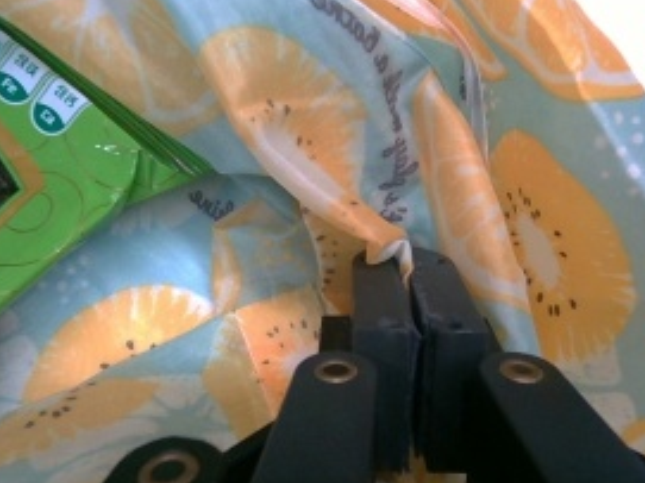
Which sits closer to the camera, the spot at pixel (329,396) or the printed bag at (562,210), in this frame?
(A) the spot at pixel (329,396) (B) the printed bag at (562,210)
(A)
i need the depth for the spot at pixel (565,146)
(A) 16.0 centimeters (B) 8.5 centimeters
(B)
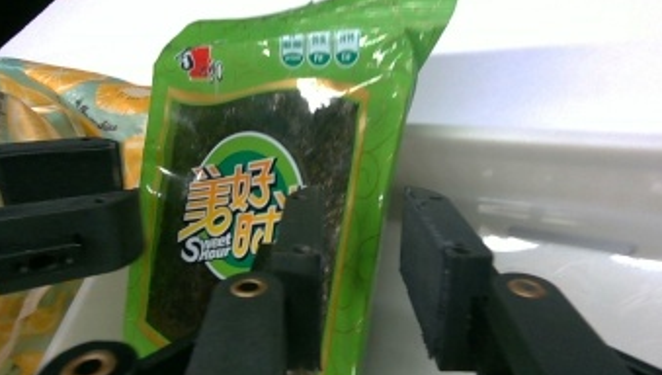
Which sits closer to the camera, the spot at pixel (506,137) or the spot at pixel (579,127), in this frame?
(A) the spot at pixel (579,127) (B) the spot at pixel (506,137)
(B)
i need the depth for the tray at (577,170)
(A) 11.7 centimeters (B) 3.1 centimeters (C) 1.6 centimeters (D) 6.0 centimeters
(A)
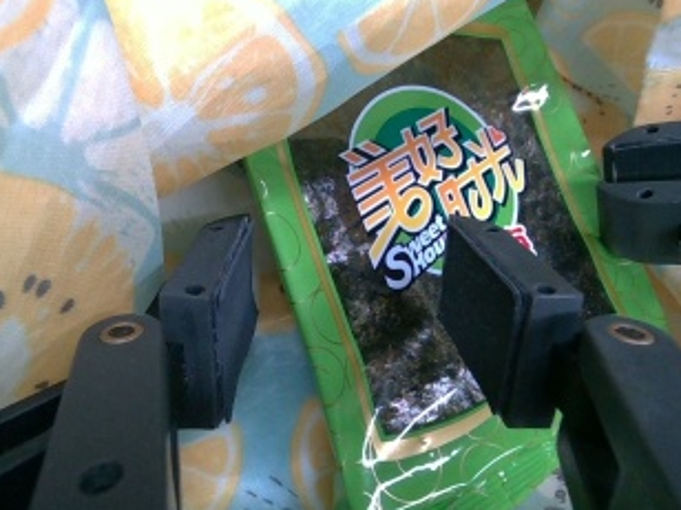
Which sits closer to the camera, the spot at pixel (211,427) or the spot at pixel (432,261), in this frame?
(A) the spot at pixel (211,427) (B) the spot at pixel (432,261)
(A)
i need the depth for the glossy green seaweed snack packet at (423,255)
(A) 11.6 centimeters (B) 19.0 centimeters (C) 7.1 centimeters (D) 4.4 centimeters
(A)
